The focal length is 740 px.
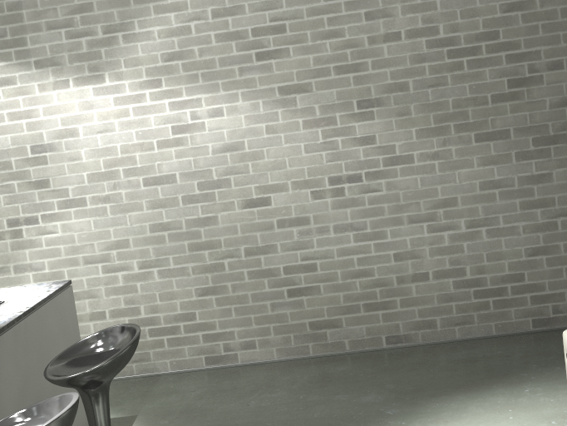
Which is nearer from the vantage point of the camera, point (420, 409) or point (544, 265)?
point (420, 409)

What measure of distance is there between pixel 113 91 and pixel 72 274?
141cm

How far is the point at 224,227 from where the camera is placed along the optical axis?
545 cm

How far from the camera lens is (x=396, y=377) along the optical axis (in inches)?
194

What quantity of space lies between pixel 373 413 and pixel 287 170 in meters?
1.87

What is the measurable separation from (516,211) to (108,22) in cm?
326

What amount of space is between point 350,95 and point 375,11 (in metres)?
0.61

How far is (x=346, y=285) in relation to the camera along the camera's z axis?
5.49 metres

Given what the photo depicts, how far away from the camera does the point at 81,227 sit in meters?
5.47

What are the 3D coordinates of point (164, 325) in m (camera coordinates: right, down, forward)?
(-0.90, 0.85, 5.55)

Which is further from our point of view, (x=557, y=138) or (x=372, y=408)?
(x=557, y=138)

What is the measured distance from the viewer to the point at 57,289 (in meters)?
4.24

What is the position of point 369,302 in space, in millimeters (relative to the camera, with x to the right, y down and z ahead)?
(634, 660, 5498)

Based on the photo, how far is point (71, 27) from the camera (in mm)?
5295

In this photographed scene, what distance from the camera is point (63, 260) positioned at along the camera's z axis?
550 cm

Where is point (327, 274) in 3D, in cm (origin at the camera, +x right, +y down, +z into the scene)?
(32, 46, 548)

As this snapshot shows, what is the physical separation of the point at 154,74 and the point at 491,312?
302cm

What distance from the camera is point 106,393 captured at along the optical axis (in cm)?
324

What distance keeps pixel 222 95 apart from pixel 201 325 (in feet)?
5.66

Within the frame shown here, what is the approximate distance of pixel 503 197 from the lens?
212 inches

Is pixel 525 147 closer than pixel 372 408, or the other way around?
pixel 372 408
